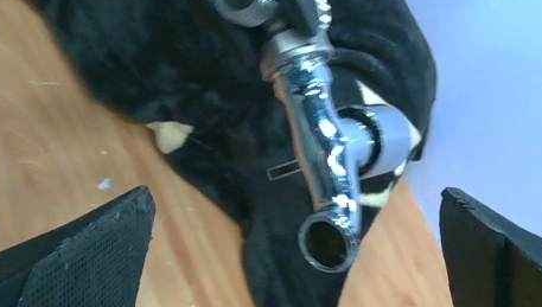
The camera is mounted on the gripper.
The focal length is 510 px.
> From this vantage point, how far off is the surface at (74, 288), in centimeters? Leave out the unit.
10.3
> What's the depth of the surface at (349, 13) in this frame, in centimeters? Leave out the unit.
42.2
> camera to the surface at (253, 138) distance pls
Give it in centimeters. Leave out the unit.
42.9
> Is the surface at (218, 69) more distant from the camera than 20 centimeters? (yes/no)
yes
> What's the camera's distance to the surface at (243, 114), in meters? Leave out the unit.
0.423
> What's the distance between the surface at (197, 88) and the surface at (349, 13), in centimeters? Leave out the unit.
14.1
